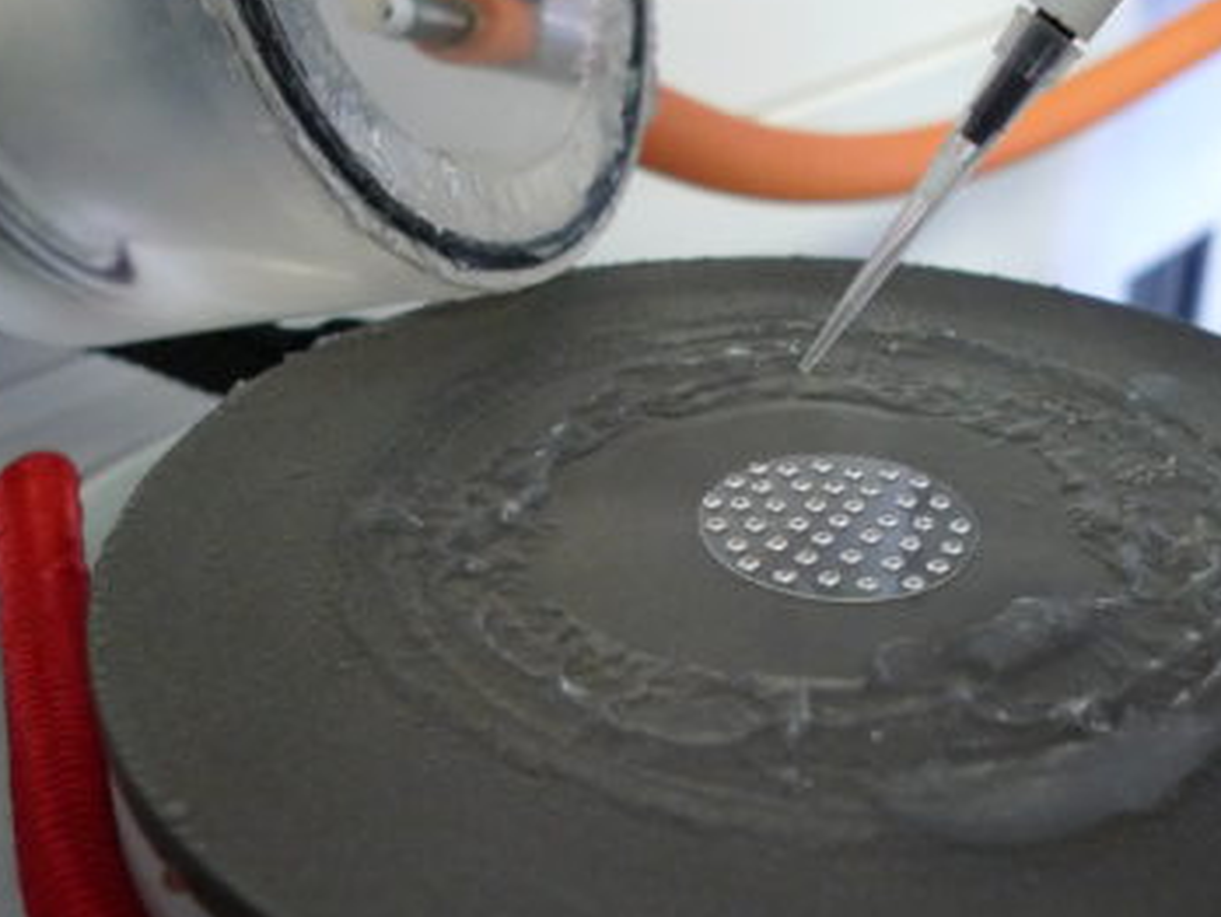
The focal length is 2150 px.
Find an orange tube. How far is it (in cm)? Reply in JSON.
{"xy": [1058, 110], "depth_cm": 30.7}
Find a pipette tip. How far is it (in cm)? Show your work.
Position in the image: (893, 243)
Edge pixels: (799, 372), (970, 141)
Size in pixels = √((970 - 799)² + (372 - 141)²) = 287 px
Actual size ≈ 2.6 cm
Depth = focal length × actual size / size in pixels = 2150 × 2.6 / 287 = 19.5 cm
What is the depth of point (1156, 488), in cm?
18.1
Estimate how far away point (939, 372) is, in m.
0.199
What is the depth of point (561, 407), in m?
0.187
